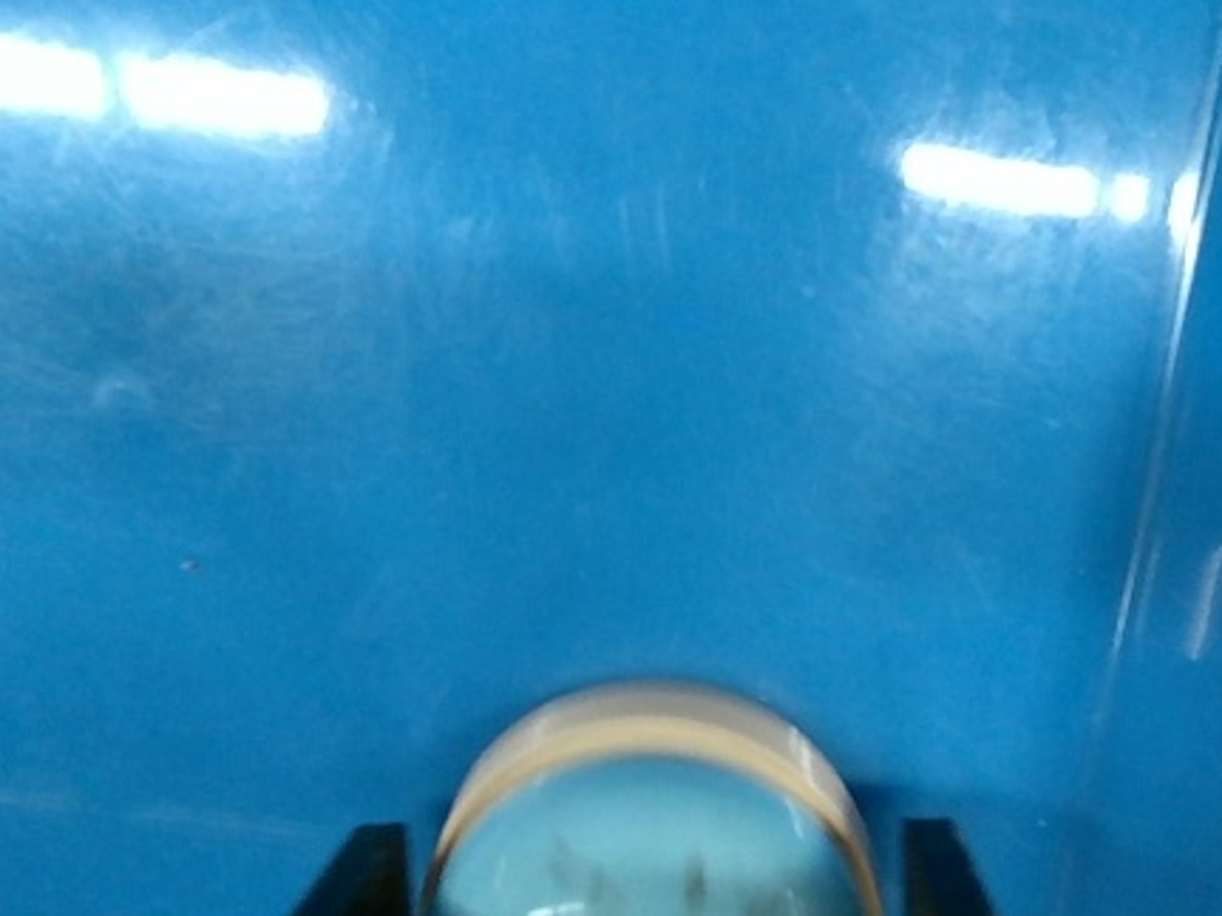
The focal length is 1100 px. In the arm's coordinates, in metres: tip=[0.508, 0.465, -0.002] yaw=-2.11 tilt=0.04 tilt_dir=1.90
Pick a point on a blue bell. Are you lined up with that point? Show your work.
Blue bell: at (653, 812)
Spot straight below the gripper: (654, 860)
Gap right in the image: about 0.003 m
Gap up in the image: about 0.023 m
Image right, in the arm's axes = (cos(yaw), sin(yaw)) = (cos(-2.11), sin(-2.11)) = (-0.513, -0.858)
Image up, in the arm's axes = (-sin(yaw), cos(yaw)) = (0.858, -0.513)
Move = gap right * image right + gap up * image up = 0.003 * (-0.513, -0.858) + 0.023 * (0.858, -0.513) = (0.018, -0.014) m
Target = tip + move = (0.508, 0.465) + (0.018, -0.014) = (0.526, 0.451) m
Distance to move = sqrt(0.018^2 + (-0.014)^2) = 0.023 m
Lined up (within 0.02 m)? 0.023 >= 0.02, so no
